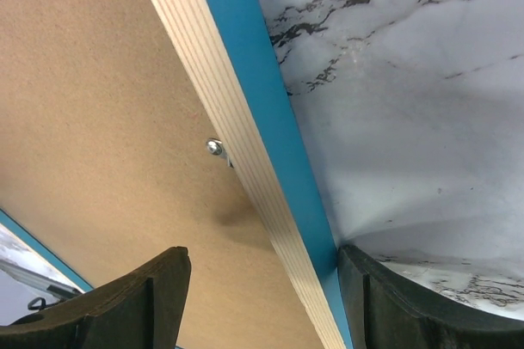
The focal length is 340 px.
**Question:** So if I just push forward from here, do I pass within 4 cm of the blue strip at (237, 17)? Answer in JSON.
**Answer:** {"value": false}

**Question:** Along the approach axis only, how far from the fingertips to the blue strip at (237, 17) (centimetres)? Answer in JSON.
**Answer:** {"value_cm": 0.9}

